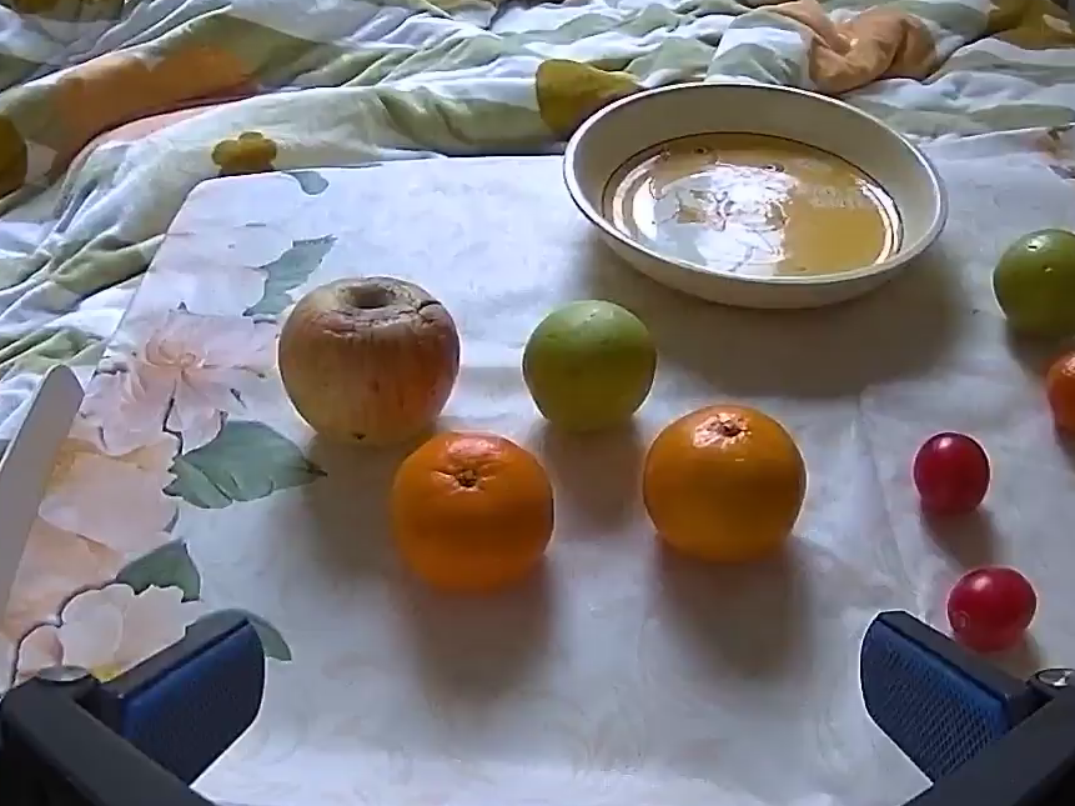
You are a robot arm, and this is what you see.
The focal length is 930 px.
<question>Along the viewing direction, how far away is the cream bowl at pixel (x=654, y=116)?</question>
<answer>Estimated at 0.513 m.</answer>
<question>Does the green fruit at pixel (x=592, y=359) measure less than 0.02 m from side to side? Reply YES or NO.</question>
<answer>NO</answer>
